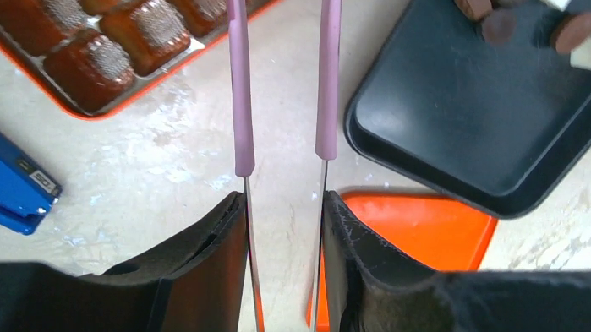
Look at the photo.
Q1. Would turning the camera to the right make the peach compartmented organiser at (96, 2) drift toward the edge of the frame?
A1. Yes.

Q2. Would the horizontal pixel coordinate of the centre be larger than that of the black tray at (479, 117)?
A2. No.

